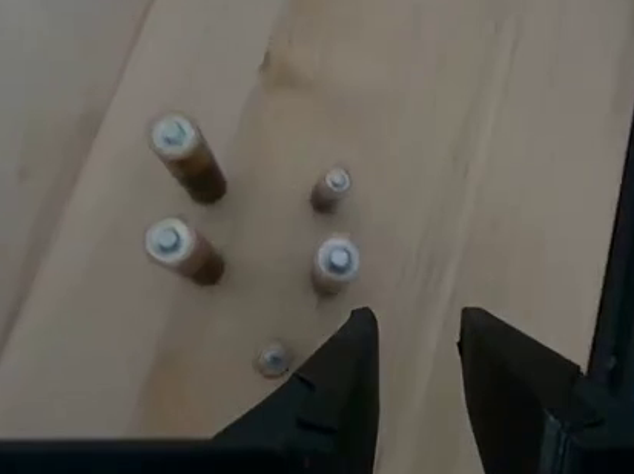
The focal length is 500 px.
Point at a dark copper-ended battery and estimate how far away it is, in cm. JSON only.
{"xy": [180, 144], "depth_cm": 13.0}
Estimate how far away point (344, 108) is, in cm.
19.0
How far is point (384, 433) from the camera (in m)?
0.171
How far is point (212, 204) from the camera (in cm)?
17.7
